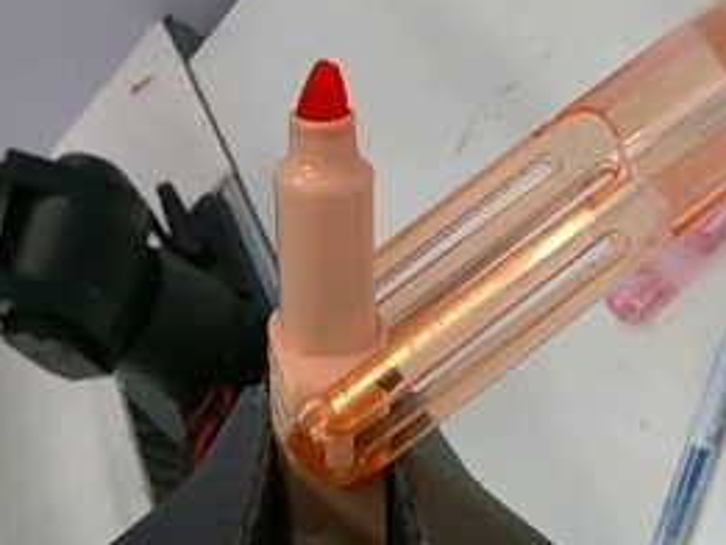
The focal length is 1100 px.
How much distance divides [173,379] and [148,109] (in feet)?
0.842

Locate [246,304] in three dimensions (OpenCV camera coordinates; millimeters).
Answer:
(-58, 16, 545)

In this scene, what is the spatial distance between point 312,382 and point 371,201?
0.020 m

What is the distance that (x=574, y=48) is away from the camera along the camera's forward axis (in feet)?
1.579

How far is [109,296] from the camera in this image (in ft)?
1.554

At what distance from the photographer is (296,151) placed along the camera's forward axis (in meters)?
0.112

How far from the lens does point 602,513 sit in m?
0.385

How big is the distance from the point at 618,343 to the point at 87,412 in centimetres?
34.7

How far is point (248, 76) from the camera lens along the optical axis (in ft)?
2.187

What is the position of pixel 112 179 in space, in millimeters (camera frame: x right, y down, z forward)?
(-111, -41, 485)

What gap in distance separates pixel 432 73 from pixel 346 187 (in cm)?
44.6

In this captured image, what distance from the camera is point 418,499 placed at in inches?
4.03

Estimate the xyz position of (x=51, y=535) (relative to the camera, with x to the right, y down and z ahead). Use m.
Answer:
(-0.175, 0.148, 0.614)

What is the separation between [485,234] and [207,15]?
686 mm

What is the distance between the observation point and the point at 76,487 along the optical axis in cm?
61.6

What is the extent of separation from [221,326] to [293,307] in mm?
415

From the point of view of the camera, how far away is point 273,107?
25.01 inches

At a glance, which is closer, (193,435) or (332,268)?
(332,268)

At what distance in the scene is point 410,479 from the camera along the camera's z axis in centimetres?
10.8
